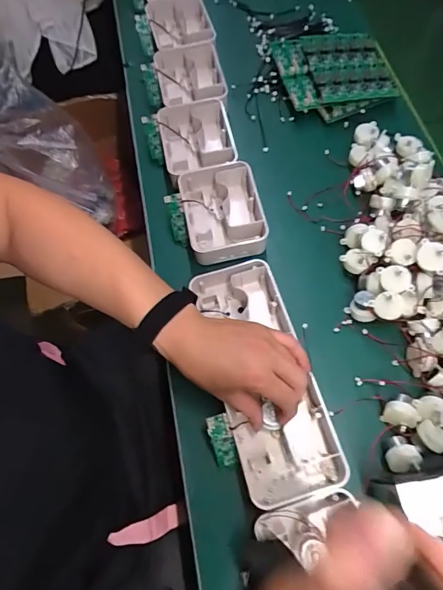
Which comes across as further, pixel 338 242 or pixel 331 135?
pixel 331 135

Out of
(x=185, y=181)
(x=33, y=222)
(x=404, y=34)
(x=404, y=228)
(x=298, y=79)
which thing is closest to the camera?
(x=33, y=222)

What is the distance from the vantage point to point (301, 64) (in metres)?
0.620

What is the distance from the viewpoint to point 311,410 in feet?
1.385

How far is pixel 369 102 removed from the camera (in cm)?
59.2

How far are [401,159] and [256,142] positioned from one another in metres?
0.210

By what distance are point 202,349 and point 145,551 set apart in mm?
313

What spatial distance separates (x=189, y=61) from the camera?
635 millimetres

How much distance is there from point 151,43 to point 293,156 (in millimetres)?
326

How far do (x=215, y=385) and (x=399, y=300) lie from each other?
233 millimetres

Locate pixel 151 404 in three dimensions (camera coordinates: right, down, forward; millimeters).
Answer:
(-97, 151, 540)

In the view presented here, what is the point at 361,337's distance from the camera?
0.467 m

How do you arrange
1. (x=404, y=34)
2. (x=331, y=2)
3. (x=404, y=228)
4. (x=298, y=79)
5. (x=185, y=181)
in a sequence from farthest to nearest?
(x=404, y=34) → (x=331, y=2) → (x=298, y=79) → (x=185, y=181) → (x=404, y=228)

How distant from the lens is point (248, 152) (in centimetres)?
59.5

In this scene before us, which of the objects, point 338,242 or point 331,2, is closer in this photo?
point 338,242

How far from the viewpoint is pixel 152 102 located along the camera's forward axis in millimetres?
630

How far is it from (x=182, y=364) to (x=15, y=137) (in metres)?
0.753

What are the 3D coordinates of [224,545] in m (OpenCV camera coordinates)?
(0.003, 0.258, 0.402)

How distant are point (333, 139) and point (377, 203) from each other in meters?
0.132

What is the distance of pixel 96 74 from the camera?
0.934m

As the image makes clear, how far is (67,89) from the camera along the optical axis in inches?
37.84

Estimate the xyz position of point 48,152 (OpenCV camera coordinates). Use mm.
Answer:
(-392, -322, 886)

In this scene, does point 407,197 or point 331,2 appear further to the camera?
point 331,2
